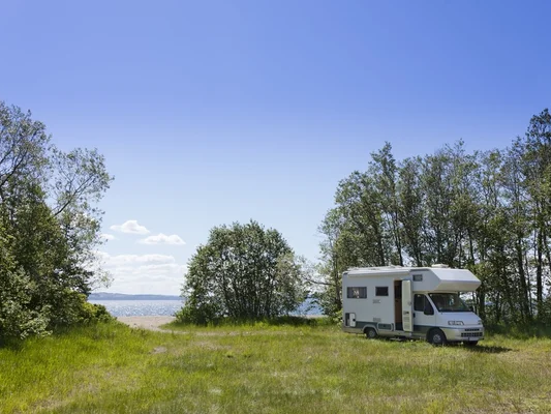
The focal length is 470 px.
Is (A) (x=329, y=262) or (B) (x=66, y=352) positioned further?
(A) (x=329, y=262)

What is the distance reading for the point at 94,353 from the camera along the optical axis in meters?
16.3

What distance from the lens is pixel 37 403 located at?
975 cm

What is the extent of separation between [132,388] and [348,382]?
5.26m

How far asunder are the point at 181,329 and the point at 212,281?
27.2 ft

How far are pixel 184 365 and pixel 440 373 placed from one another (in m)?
7.52

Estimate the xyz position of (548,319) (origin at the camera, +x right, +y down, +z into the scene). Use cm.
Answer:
(1592, 654, 2687)

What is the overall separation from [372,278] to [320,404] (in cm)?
1386

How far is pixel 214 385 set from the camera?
11644 mm

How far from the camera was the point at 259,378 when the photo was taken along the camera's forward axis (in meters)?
12.5

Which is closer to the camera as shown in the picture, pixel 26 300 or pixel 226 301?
pixel 26 300

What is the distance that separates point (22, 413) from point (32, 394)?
134 centimetres

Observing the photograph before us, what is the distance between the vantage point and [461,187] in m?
31.2

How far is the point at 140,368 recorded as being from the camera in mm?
14018

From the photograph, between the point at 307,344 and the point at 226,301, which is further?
the point at 226,301

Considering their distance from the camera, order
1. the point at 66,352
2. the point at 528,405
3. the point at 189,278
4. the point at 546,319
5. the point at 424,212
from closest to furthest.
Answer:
the point at 528,405 < the point at 66,352 < the point at 546,319 < the point at 424,212 < the point at 189,278

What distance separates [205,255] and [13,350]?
25.4 meters

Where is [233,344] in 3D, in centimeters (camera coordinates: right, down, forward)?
(-191, 619, 2112)

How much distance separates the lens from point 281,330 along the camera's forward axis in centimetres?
2923

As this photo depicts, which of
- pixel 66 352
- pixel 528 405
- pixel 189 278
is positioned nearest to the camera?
pixel 528 405

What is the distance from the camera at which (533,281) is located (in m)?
28.5

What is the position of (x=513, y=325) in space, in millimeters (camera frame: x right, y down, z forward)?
(13886, 6914, 26944)

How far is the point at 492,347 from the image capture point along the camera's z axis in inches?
764
